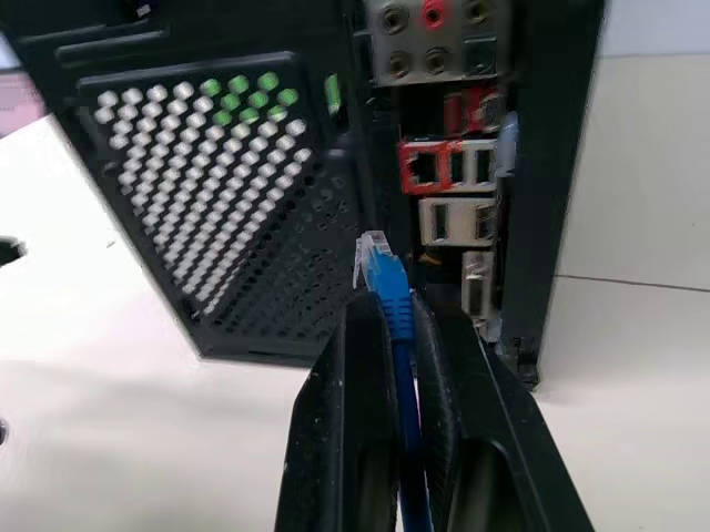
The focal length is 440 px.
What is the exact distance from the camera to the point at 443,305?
0.268ft

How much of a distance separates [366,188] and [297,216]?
32mm

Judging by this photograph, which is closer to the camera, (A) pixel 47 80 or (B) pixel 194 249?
(A) pixel 47 80

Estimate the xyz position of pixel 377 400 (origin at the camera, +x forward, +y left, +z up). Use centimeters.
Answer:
(6.2, -0.4, -1.9)

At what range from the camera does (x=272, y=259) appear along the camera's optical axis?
0.638 ft

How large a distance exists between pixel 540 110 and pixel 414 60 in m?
0.041

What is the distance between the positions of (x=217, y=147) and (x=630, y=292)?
0.744 feet

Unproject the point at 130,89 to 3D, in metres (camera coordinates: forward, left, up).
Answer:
(0.152, 0.077, 0.062)

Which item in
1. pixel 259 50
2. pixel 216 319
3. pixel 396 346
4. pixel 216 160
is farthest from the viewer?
pixel 216 319

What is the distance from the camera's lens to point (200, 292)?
0.217 metres

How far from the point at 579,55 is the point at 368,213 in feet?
0.274

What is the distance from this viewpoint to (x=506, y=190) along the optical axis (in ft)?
0.500

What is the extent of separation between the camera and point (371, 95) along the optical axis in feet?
0.458

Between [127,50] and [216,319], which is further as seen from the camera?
[216,319]

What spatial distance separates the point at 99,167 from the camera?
0.587 feet

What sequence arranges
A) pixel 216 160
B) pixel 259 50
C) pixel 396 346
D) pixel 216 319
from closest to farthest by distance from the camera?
pixel 396 346 < pixel 259 50 < pixel 216 160 < pixel 216 319

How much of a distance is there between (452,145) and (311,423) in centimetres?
11.3

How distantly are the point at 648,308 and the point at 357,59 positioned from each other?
0.204m

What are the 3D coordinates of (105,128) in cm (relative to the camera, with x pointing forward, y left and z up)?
(16.5, 9.3, 5.3)

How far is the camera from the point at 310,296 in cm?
20.6

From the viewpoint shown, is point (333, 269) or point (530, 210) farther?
point (333, 269)

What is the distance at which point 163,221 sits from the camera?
191mm

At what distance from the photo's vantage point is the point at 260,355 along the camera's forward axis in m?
0.243
